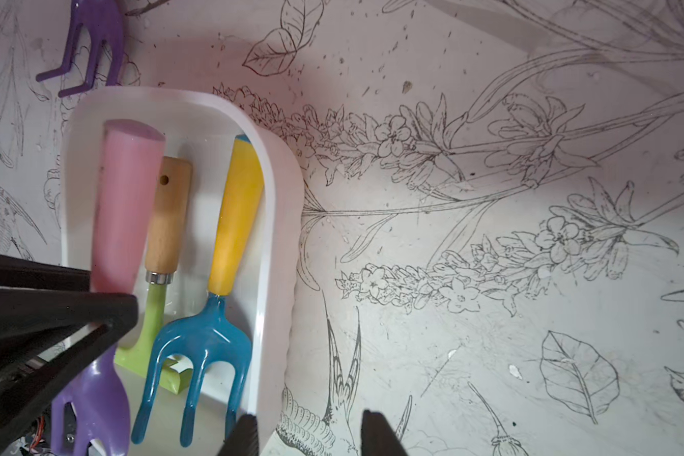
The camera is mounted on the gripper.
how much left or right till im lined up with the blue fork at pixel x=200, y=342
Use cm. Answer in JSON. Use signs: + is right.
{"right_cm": -8.0}
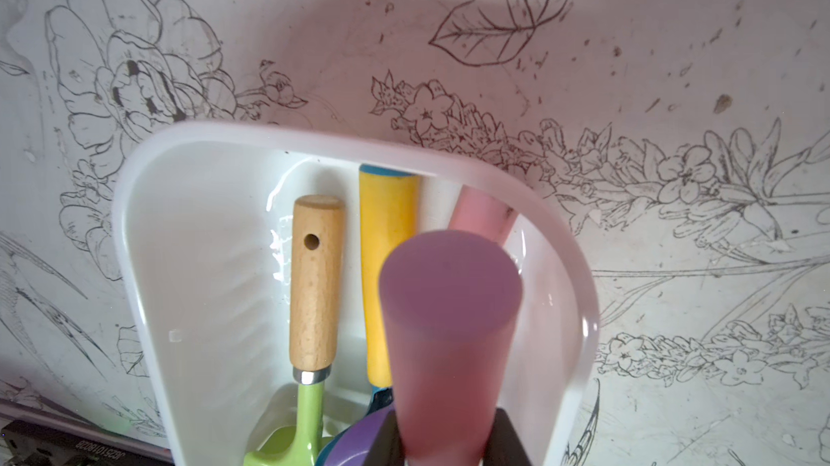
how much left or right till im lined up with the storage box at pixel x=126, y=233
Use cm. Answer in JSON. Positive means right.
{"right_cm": -11.0}
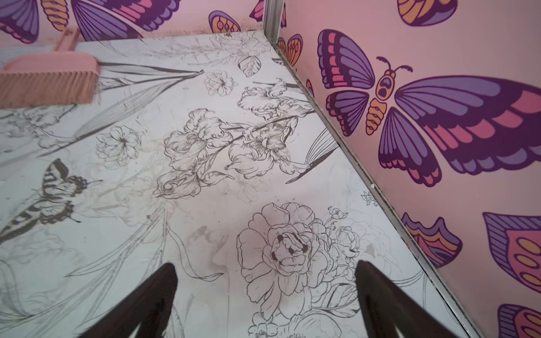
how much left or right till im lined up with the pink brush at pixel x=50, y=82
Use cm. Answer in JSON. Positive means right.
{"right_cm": -31.8}
